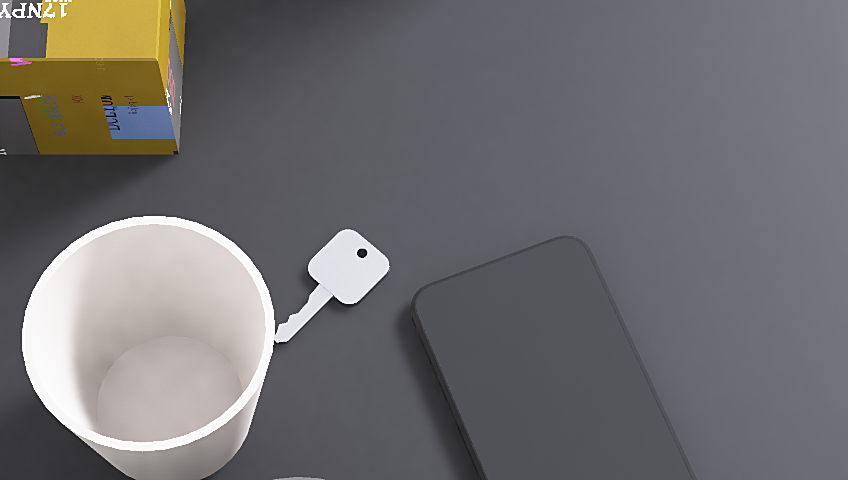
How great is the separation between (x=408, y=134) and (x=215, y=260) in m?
0.122

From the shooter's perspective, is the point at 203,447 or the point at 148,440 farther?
the point at 148,440

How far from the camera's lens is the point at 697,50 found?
94.4cm

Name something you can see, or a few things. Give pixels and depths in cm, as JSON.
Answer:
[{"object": "cup", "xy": [152, 345], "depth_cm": 89.1}]

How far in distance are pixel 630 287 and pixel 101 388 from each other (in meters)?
0.199

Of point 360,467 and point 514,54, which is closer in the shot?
point 360,467

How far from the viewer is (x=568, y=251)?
901 mm

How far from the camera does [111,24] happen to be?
862mm

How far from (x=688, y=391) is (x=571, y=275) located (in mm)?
61

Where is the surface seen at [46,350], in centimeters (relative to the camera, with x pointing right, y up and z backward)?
(-12.9, -3.8, -83.0)

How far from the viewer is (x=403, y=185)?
0.922 m

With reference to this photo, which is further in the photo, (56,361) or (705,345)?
(705,345)

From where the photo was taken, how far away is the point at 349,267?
35.60 inches

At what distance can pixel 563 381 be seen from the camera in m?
0.880

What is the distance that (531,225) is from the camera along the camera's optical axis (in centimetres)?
91.5

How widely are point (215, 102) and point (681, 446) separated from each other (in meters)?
0.225

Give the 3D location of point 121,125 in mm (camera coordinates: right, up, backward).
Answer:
(-113, 43, -904)

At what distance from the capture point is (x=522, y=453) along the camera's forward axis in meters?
0.869
